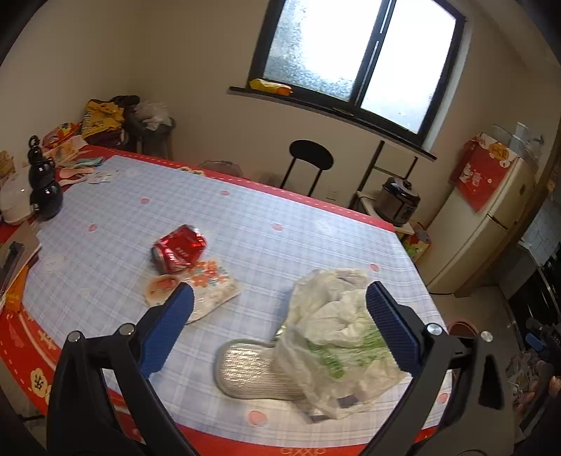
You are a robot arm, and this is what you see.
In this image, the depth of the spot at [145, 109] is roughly 91.3 cm.
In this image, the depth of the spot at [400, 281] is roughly 48.8 cm.
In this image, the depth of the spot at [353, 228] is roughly 61.7 cm.
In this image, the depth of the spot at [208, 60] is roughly 95.9 cm.
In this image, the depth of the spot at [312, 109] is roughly 118.7 cm.
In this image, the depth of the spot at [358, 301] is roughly 28.6 cm.
